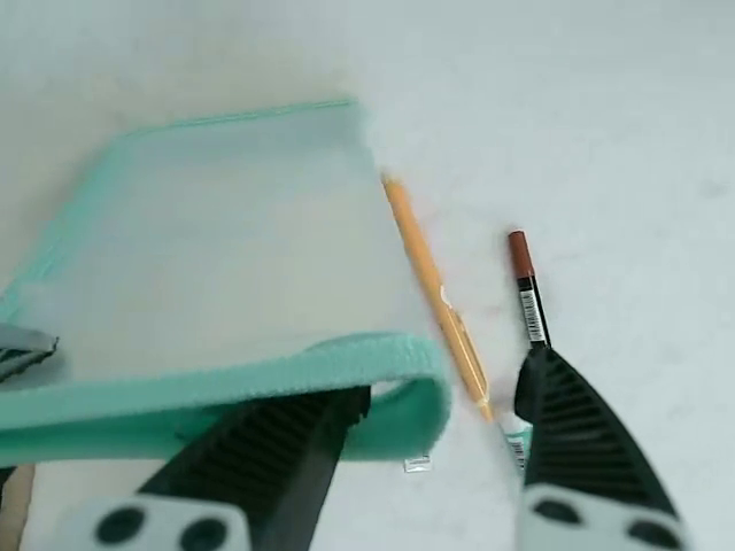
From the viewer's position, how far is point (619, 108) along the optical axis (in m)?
0.282

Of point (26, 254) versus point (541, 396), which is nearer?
point (541, 396)

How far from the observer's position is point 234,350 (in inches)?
10.48

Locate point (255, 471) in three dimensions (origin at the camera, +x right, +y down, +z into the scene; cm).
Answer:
(-2.0, 3.3, 8.7)

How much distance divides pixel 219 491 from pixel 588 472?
6.2cm

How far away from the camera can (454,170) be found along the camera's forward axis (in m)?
0.279

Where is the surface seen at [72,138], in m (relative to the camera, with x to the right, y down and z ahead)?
(-0.156, -0.071, 0.266)

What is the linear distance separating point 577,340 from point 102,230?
25.8 cm

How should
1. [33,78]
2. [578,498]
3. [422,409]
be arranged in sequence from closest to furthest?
[578,498] < [422,409] < [33,78]

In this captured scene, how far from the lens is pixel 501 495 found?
11.37 inches

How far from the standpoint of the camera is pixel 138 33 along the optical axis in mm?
266

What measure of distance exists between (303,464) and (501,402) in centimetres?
21.4

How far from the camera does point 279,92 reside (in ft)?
0.888

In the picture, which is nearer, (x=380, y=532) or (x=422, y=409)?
(x=422, y=409)

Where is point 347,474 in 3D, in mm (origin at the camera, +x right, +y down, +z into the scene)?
(-17, 109, 285)

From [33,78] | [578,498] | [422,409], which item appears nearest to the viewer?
[578,498]

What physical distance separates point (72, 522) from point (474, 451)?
0.244 m

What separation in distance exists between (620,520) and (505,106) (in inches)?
9.38

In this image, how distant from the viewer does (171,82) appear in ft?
0.878

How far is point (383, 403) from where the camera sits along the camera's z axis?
121 mm

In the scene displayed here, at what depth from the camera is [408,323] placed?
10.95 inches

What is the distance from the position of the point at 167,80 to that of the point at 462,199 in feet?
0.543

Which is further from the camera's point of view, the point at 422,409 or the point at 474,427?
the point at 474,427
